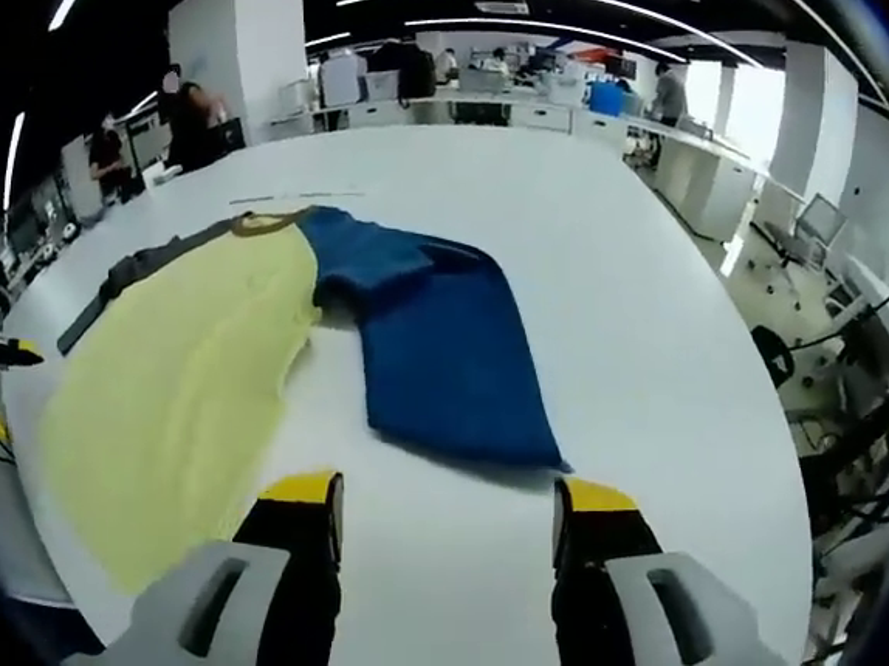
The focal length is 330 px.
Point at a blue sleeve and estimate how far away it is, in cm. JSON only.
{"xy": [440, 349], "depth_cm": 21.3}
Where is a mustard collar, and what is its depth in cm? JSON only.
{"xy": [267, 222], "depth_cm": 38.5}
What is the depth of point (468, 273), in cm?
26.7
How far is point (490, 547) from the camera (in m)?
0.13
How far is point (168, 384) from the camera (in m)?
0.19
